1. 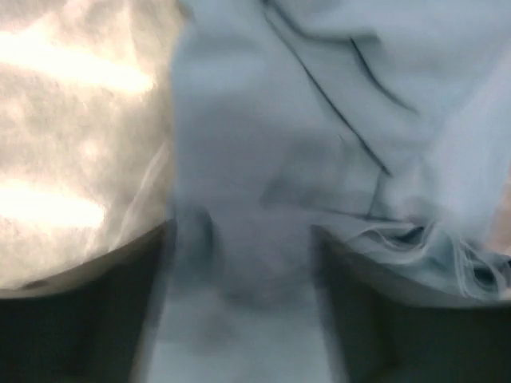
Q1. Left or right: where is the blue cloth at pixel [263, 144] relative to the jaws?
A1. right

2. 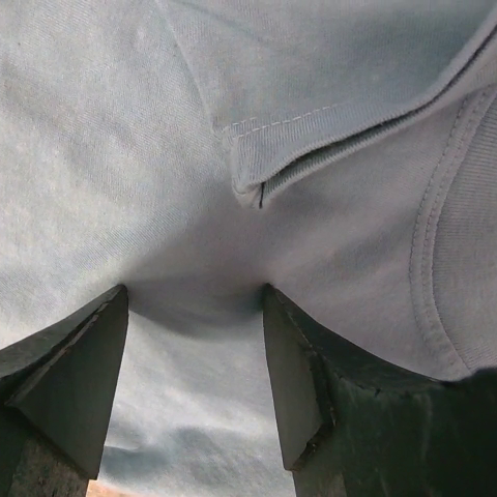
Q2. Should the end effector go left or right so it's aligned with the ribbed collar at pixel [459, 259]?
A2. right

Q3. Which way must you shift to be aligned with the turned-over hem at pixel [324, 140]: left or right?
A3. right

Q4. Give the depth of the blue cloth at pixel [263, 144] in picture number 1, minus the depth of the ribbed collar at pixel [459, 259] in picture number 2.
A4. 3.7 centimeters

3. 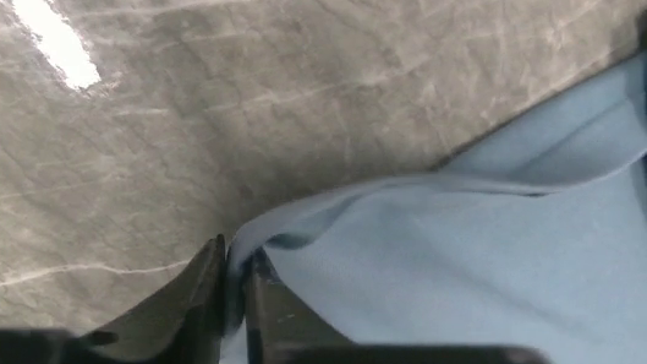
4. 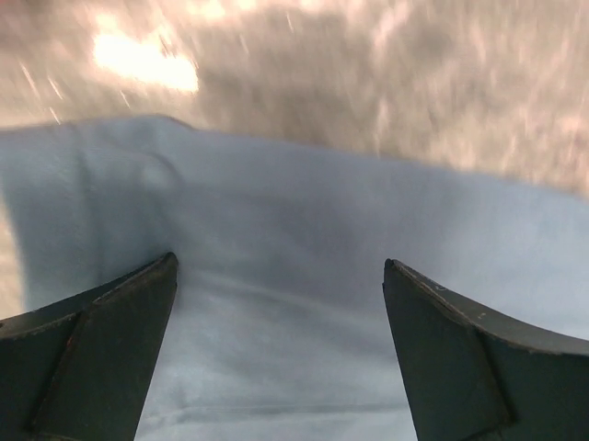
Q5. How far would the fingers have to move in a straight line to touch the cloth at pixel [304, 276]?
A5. approx. 2.2 centimeters

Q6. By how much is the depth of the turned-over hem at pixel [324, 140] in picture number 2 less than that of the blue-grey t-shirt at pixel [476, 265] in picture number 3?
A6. 11.9 centimeters

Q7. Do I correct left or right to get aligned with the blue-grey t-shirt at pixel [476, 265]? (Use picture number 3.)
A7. right

